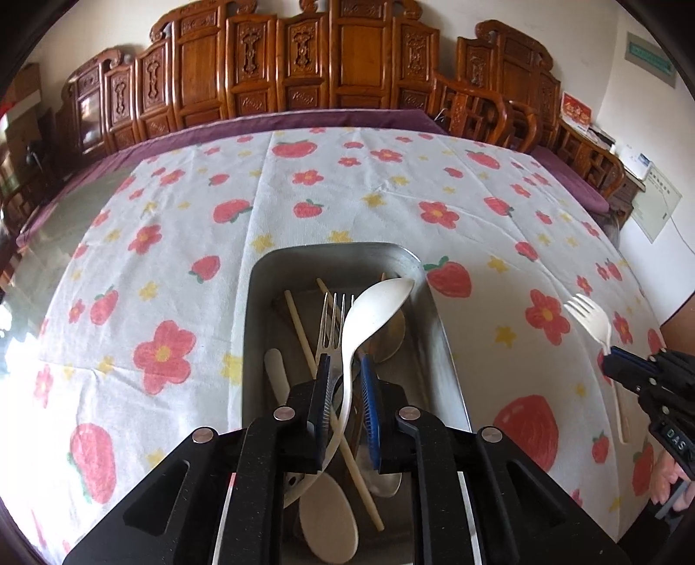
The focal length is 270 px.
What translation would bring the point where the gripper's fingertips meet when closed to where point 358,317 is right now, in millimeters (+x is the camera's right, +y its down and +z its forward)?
(6, -24, 4)

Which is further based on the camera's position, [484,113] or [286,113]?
[286,113]

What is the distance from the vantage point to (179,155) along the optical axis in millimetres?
425

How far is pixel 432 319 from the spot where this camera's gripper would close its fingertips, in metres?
0.07

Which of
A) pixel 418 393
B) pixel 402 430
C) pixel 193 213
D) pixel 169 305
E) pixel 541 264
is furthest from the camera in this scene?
pixel 193 213

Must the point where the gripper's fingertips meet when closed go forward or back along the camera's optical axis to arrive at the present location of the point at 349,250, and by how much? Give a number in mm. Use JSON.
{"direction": "forward", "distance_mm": 70}

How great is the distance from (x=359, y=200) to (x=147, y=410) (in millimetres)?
323

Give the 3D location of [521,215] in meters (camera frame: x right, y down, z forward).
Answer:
(0.275, -0.127, 0.342)

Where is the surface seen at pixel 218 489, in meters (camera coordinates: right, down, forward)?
(-0.036, 0.054, 0.054)

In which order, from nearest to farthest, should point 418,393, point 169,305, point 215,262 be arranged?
point 418,393 < point 169,305 < point 215,262

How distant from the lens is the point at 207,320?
0.21 meters

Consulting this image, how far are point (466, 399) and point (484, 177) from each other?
0.39 metres

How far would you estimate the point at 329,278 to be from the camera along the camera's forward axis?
22.1 cm

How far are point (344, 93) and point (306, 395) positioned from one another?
119.8cm

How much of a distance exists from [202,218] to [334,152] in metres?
0.24

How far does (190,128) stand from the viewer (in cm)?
82.9

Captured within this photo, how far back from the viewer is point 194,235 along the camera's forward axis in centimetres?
27.5

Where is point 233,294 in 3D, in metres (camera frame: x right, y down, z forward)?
(-0.104, -0.001, 0.229)

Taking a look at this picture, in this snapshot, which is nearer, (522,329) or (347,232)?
(522,329)

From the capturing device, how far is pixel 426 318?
181 mm

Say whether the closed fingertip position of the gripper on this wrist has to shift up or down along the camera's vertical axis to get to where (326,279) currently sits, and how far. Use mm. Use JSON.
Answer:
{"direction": "up", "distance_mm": 48}

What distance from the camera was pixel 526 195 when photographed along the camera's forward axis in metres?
0.39

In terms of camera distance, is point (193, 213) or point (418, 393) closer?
point (418, 393)

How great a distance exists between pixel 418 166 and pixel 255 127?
0.71 m

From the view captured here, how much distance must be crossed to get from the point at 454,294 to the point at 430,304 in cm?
8.5

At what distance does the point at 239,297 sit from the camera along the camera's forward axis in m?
0.23

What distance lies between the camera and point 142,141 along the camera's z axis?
2.762 ft
